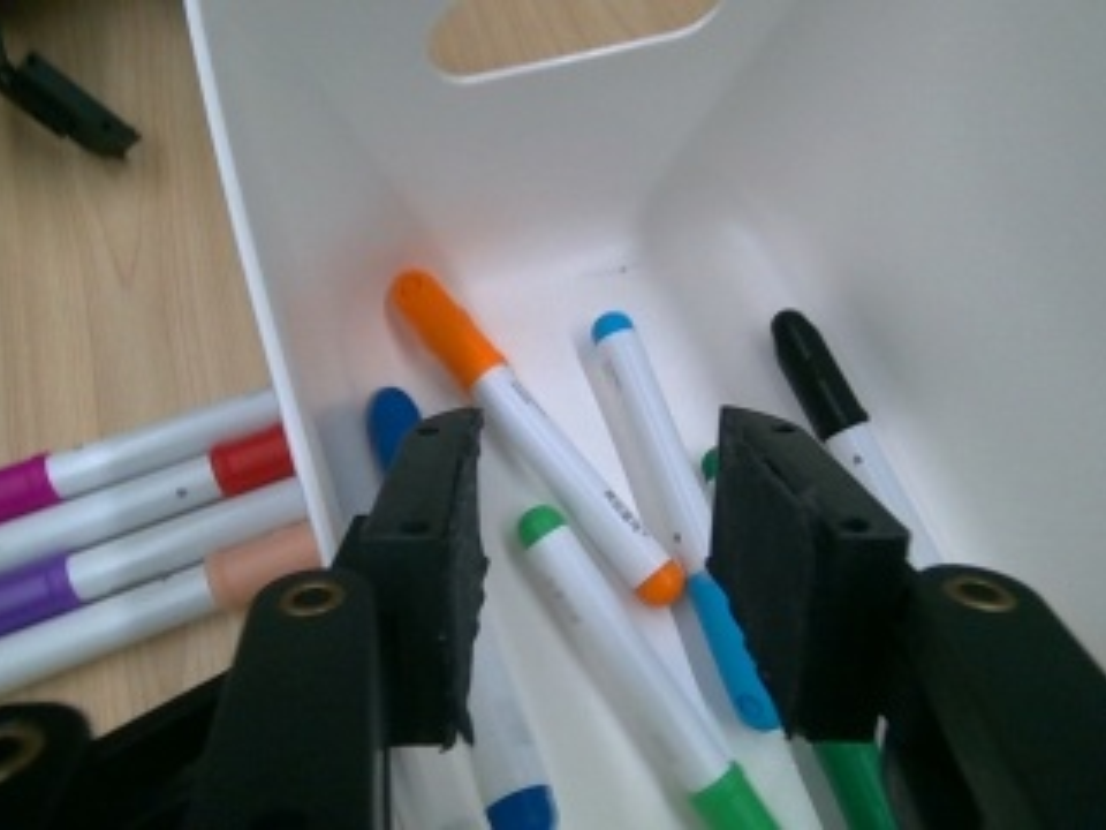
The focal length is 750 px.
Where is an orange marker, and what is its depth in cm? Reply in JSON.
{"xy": [451, 337], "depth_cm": 24.3}
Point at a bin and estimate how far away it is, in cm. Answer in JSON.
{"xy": [959, 174], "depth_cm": 19.9}
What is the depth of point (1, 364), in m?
0.248
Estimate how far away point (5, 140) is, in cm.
28.2
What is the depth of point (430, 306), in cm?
24.6
